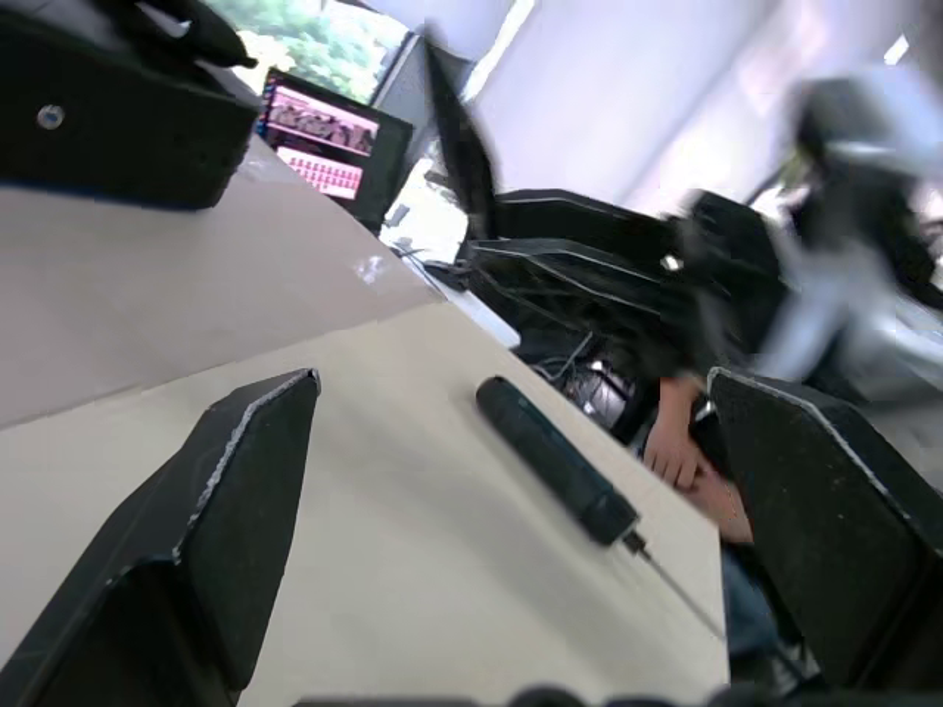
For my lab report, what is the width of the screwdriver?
3.6 centimetres

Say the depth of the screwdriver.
45.3 centimetres

